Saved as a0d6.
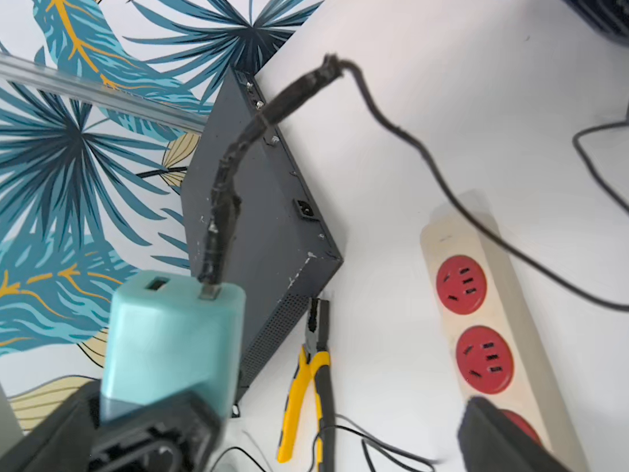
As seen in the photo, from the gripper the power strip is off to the right.
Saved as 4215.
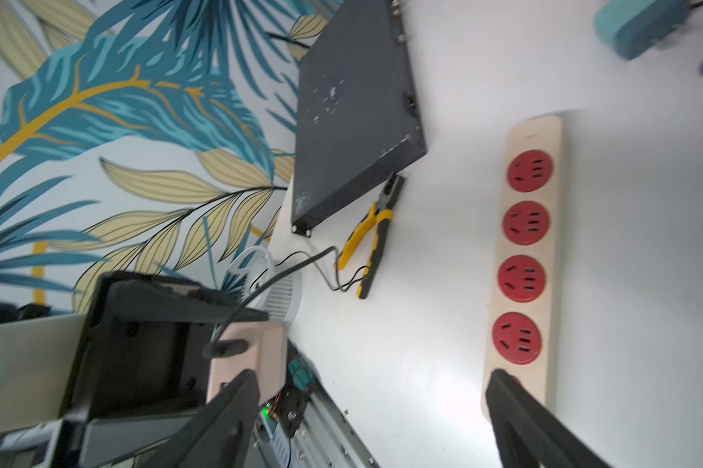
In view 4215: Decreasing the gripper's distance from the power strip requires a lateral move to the right.
